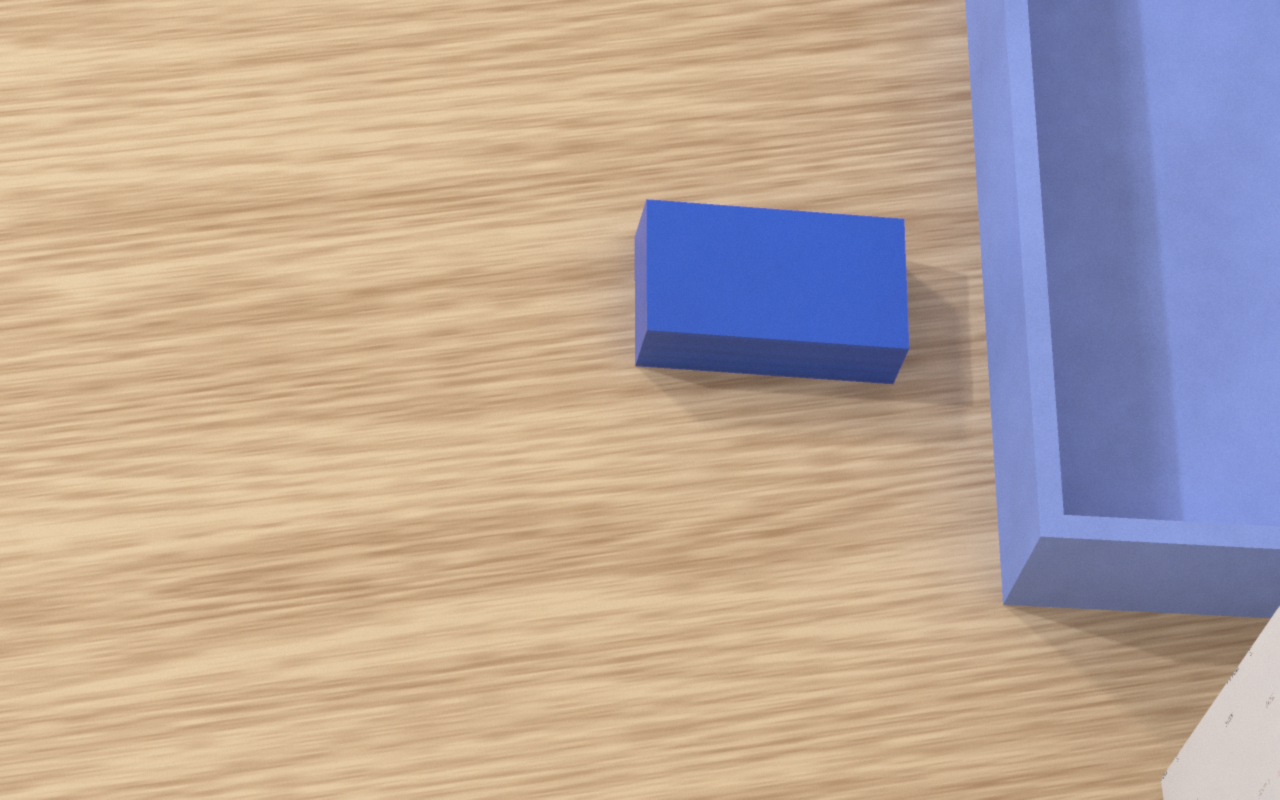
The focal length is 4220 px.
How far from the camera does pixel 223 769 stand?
111.1 cm

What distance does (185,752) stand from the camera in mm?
1111

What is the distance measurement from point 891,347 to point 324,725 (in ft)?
0.631

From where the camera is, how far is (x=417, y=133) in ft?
3.969

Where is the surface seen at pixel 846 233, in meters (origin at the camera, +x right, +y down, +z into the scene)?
(0.058, -0.047, 1.191)

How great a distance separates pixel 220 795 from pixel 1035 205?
281 mm

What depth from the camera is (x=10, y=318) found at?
1.162 meters

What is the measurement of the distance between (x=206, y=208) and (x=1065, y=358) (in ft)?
0.813

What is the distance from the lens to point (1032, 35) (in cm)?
125.5

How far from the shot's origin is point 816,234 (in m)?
1.190

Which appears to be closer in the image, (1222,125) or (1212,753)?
(1212,753)

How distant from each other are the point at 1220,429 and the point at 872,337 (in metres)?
0.107

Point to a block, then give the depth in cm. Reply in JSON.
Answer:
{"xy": [770, 292], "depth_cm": 117.9}

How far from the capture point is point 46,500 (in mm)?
1139

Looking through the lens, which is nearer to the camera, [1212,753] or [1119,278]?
[1212,753]

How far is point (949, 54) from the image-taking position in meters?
1.251

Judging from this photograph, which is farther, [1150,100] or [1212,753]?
[1150,100]

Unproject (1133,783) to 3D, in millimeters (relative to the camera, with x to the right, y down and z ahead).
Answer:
(134, 104, 1150)
